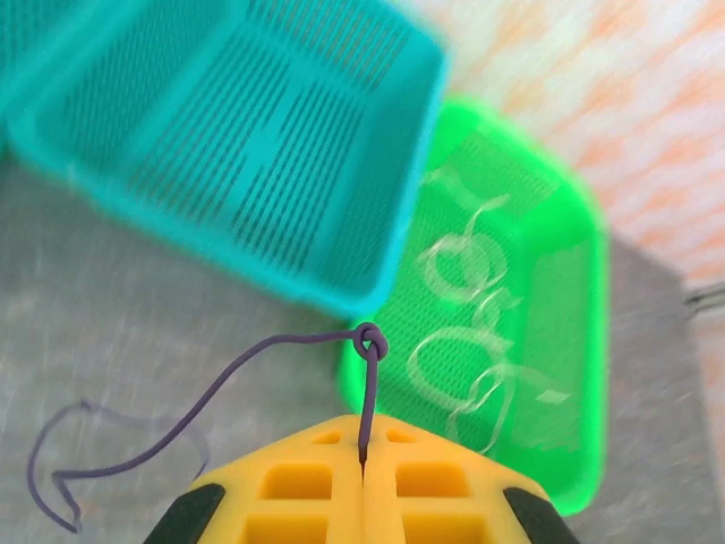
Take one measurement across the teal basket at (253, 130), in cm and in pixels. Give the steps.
Physical size ~ 26.1 cm
Opposite edges: (83, 32), (416, 188)
Size in pixels = sqrt((416 - 83)**2 + (188 - 32)**2) = 368 px
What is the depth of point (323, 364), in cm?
40.5
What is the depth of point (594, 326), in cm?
45.5
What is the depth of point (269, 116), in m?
0.466
